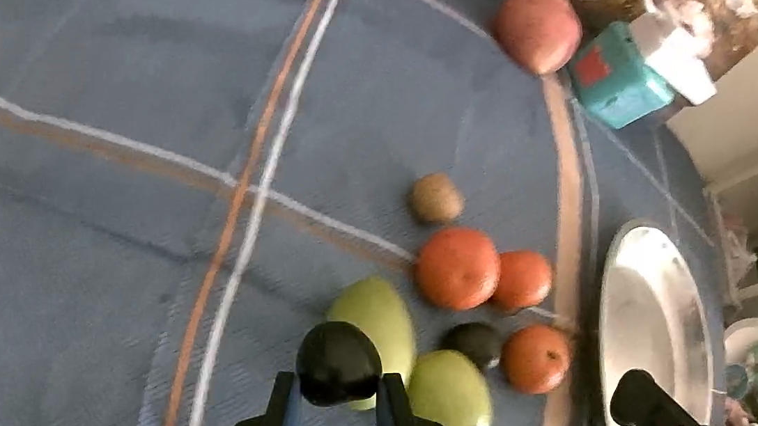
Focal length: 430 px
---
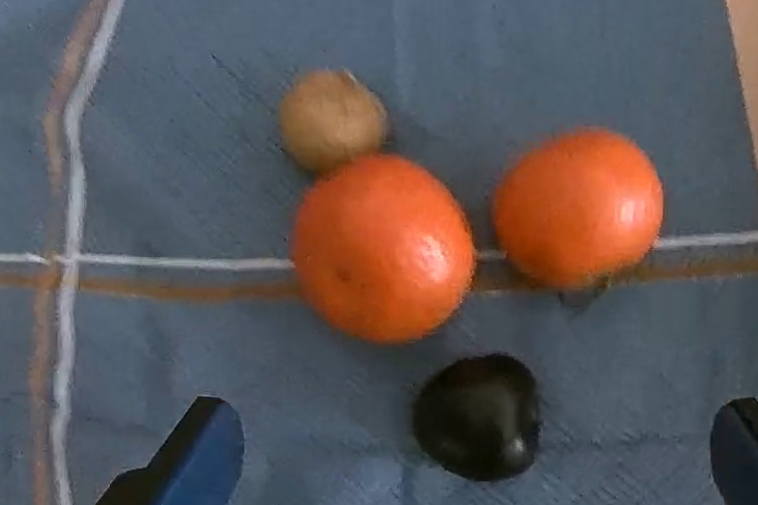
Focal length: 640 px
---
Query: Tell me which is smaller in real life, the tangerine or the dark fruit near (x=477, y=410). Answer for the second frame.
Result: dark fruit
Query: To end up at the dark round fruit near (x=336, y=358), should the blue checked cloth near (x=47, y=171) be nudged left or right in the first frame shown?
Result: right
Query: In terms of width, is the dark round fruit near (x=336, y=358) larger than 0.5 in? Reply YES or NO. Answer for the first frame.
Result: YES.
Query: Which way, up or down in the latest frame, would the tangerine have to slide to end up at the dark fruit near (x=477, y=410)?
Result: down
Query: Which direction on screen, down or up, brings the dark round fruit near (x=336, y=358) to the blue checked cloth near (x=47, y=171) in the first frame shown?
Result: up
